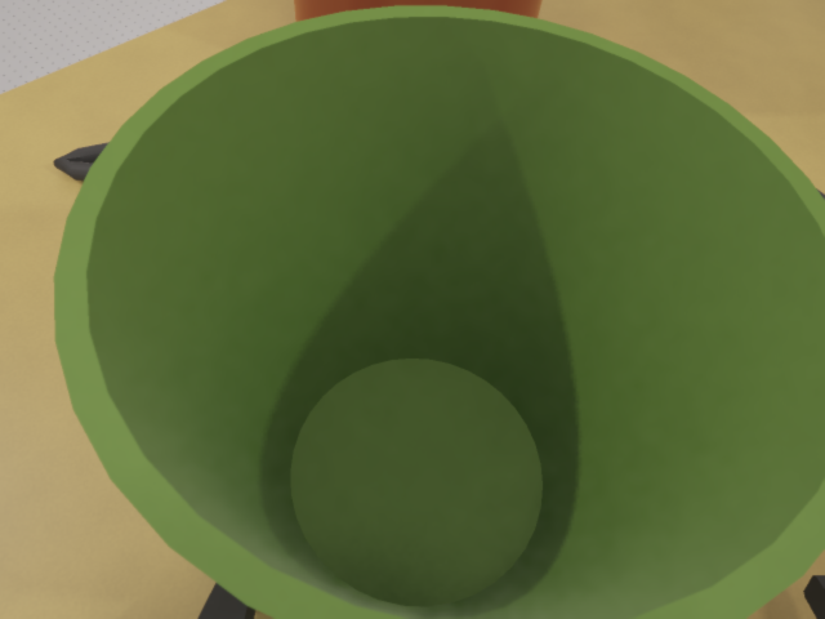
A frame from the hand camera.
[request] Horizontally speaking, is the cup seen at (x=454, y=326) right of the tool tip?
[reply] No.
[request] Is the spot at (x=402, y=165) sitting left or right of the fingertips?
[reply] Left.
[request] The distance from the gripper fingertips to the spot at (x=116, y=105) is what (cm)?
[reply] 19.0 centimeters.
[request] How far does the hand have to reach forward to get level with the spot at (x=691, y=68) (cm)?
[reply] 18.0 centimeters.
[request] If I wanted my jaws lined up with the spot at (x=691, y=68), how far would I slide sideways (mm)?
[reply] Right 87 millimeters.
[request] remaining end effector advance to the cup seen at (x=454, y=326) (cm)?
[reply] 4.7 centimeters.
